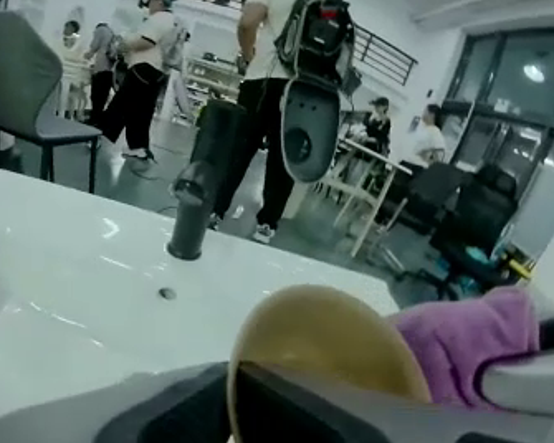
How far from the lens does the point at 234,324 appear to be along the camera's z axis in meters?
0.233

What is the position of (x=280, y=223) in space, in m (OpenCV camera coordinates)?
(0.026, 0.018, 1.863)

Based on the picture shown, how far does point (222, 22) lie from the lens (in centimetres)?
395.8

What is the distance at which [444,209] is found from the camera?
1.682 m

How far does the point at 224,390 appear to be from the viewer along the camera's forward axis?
8.7 centimetres

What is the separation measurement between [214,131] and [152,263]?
6.14 inches

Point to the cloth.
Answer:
(463, 341)

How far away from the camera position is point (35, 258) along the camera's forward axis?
0.579 feet

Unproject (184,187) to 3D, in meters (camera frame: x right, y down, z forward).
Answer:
(-0.065, -0.025, 0.169)

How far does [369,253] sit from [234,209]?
1.150 metres

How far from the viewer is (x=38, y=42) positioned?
1.376 feet

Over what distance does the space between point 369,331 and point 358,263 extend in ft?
5.754

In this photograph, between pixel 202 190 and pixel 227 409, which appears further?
pixel 202 190

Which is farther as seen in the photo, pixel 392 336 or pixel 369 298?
pixel 369 298

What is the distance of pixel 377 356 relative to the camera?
0.423 ft

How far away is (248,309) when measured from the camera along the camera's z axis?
0.842 feet

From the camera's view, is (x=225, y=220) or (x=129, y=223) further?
(x=225, y=220)

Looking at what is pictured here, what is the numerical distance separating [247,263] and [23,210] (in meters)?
0.299
